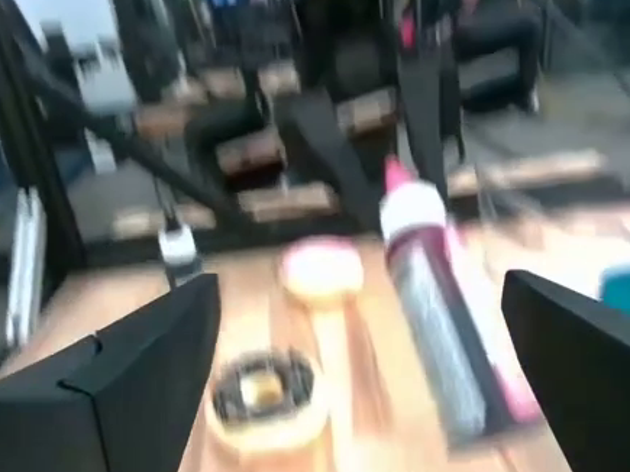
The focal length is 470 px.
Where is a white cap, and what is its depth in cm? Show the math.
Location: (413, 209)
Edge pixels: (380, 219), (440, 199)
Apparent size = √((440 − 380)² + (219 − 199)²) = 63 px
Physical size ≈ 2.6 cm
Distance from the camera = focal length × physical size ÷ apparent size = 470 × 2.6 ÷ 63 = 19.4 cm
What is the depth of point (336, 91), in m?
0.25
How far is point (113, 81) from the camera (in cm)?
178.0
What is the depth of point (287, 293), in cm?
47.4
